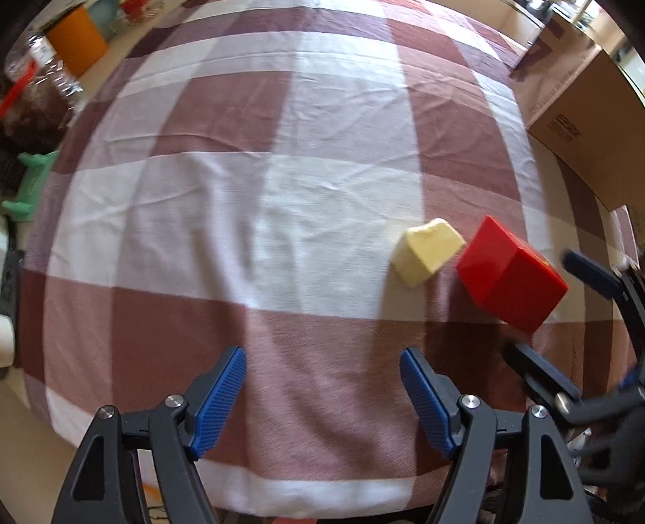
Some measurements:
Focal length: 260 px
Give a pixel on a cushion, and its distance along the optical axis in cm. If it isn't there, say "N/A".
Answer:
N/A
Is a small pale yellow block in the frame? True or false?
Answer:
true
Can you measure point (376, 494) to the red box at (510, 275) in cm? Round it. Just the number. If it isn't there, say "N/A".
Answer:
15
